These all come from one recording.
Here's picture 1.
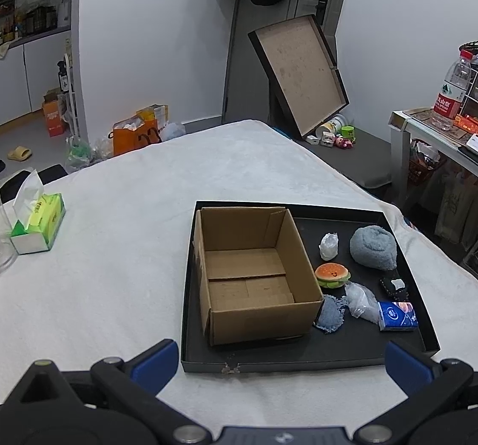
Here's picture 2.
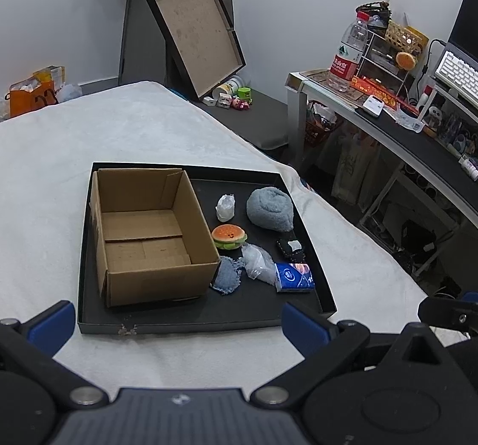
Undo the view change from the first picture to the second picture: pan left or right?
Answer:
left
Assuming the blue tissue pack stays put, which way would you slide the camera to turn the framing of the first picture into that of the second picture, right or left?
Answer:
right
